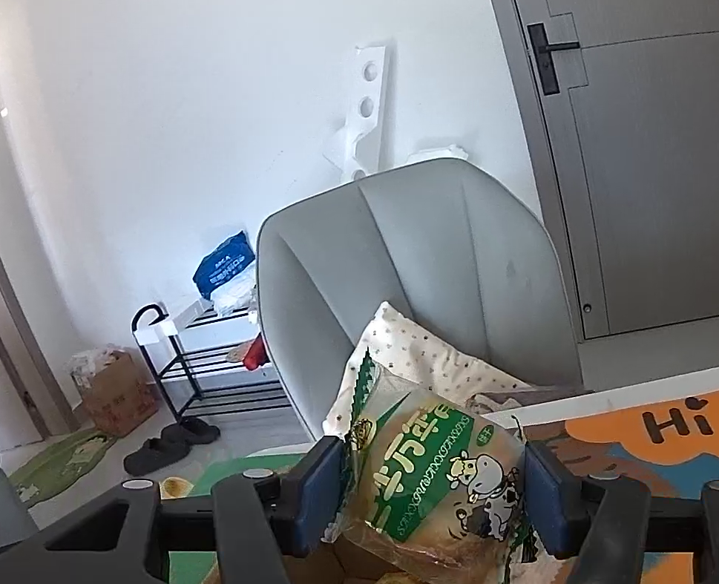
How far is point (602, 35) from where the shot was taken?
4.770ft

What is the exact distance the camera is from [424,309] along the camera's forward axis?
870mm

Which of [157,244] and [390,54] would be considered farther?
[157,244]

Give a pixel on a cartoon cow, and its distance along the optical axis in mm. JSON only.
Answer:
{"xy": [490, 480], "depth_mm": 121}

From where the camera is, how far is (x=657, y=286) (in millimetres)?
1702

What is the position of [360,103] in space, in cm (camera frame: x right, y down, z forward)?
(-0.8, -59.5, 168.9)

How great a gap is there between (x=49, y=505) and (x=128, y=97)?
5.422ft

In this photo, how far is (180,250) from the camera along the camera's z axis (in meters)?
2.152

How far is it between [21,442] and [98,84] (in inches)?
75.33

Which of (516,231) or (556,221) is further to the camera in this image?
(556,221)

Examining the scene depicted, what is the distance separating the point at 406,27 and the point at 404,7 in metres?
0.068

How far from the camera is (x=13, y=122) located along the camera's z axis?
215.4 centimetres

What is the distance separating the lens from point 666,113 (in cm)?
148.3

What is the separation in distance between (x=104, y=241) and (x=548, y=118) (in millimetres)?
1842

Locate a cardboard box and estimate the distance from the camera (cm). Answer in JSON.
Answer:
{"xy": [340, 562], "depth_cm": 31.5}

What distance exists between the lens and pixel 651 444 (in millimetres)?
348

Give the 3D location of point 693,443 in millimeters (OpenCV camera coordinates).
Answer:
(234, 107, 331)

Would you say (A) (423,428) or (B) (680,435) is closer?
(A) (423,428)

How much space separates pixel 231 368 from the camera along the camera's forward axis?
2229 mm
